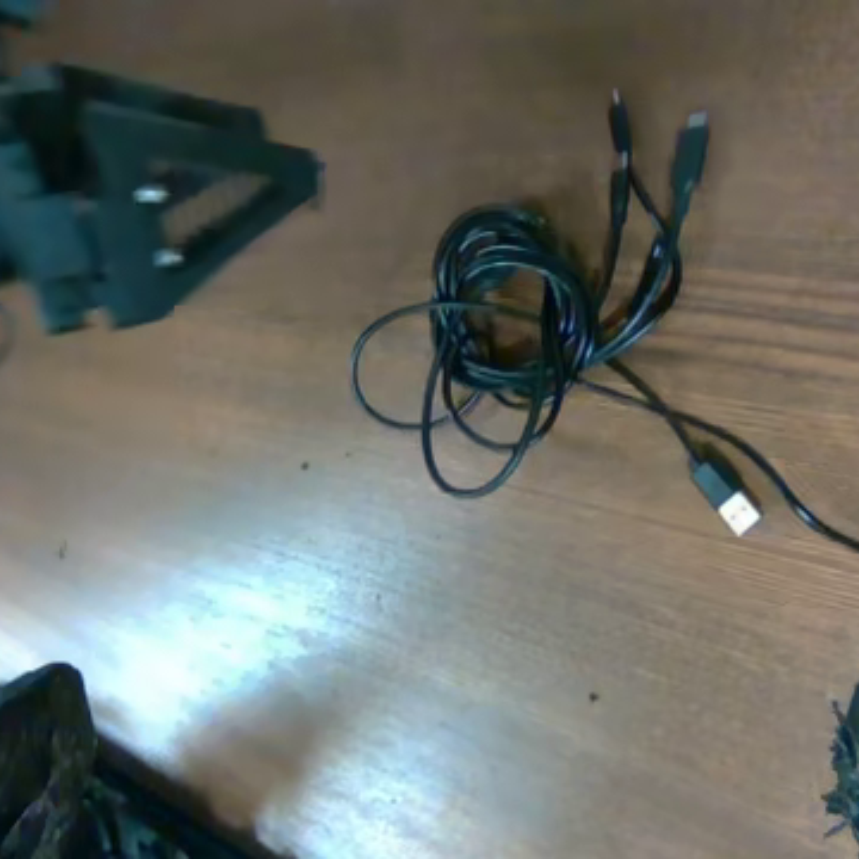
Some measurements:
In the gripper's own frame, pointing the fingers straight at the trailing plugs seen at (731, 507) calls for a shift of 9.9 cm to the right and 8.1 cm down.
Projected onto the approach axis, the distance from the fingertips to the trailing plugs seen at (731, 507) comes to 18.9 cm.
